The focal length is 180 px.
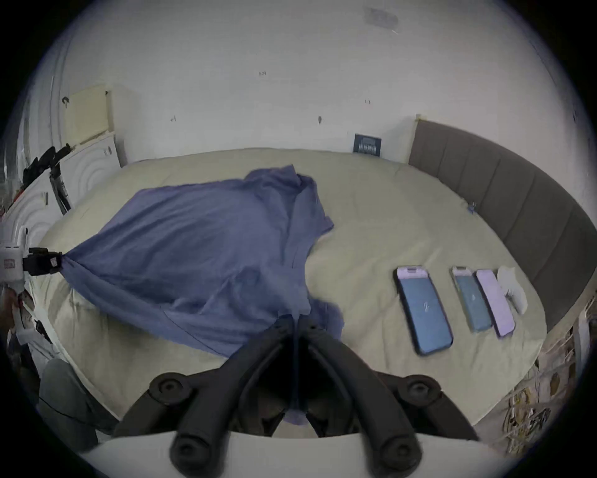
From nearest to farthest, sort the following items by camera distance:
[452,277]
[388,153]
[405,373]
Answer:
[405,373] < [452,277] < [388,153]

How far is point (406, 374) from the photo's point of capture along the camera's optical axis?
14.6 centimetres

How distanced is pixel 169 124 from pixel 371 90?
1298 mm

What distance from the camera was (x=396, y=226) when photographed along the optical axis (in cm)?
36.0

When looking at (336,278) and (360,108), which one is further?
(360,108)

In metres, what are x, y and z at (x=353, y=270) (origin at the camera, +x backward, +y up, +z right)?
(-0.268, -0.049, 0.086)

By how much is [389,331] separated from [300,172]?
535mm

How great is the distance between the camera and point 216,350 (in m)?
0.155

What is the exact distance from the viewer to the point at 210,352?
0.158 m

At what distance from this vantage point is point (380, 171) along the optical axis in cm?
66.3

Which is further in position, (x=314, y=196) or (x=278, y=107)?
(x=278, y=107)

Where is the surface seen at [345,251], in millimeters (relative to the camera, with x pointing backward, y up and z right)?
(-299, -21, 81)

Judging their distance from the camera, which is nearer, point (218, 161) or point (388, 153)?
point (218, 161)

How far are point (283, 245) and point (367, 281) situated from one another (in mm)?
146

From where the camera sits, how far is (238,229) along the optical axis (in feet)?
0.975

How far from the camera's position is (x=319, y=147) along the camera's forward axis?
3.216ft

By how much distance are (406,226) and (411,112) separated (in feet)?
3.207

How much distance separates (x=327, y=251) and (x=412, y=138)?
3.640 ft

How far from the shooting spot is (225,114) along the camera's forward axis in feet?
2.727

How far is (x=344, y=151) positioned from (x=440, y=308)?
1.016 metres

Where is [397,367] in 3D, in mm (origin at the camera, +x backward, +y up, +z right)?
(-156, -155, 121)

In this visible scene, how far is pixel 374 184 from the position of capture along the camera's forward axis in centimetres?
53.4

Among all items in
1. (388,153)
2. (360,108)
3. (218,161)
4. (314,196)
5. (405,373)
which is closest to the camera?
(405,373)
